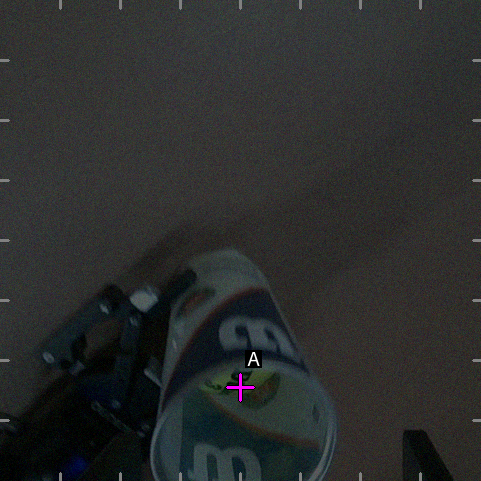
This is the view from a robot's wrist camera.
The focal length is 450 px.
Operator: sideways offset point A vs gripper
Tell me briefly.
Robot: Around 20 mm to the left.
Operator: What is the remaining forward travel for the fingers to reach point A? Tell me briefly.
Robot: Approximately 65 mm.
